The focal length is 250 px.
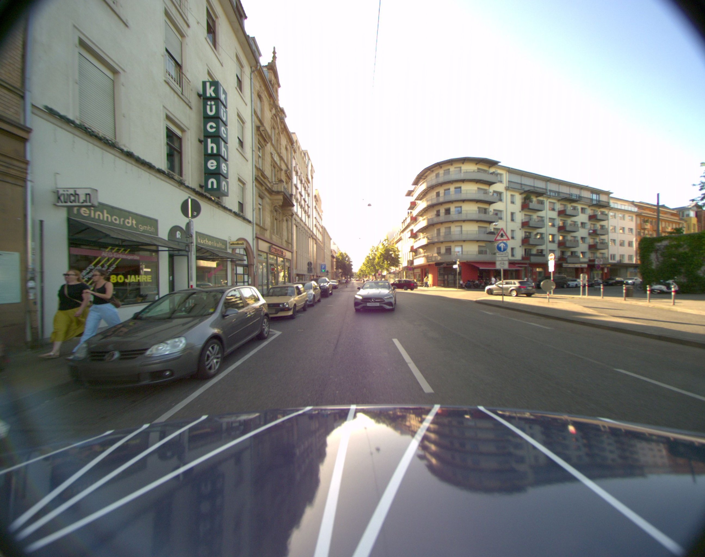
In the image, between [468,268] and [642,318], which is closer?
[642,318]

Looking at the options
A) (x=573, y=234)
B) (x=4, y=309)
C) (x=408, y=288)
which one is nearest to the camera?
(x=4, y=309)

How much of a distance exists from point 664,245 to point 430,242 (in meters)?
22.3

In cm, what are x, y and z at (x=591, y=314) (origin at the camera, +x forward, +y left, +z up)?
(977, -940, -133)

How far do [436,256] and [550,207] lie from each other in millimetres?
24550

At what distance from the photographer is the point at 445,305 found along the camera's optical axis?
14.0 metres

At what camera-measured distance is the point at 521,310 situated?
1133 centimetres

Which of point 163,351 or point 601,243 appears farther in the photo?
point 601,243

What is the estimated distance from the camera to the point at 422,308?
40.9ft

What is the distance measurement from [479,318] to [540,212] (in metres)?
43.5

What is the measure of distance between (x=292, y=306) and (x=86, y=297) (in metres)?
5.65

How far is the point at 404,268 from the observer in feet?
172

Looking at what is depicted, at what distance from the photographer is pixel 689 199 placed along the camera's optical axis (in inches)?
842

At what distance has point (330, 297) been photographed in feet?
68.1

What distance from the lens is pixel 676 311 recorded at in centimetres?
1122

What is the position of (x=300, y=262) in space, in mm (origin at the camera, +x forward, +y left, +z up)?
(31442, 6777, 2386)

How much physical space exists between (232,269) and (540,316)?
49.1ft

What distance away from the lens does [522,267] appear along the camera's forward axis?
36088 mm

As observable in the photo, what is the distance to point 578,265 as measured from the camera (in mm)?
46664

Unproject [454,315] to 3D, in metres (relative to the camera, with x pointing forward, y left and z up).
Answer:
(10.25, -4.18, -1.42)

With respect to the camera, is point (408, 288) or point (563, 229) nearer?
point (408, 288)

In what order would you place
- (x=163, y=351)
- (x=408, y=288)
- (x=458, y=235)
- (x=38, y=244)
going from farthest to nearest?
1. (x=458, y=235)
2. (x=408, y=288)
3. (x=38, y=244)
4. (x=163, y=351)

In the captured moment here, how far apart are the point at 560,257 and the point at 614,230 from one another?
21.0 m
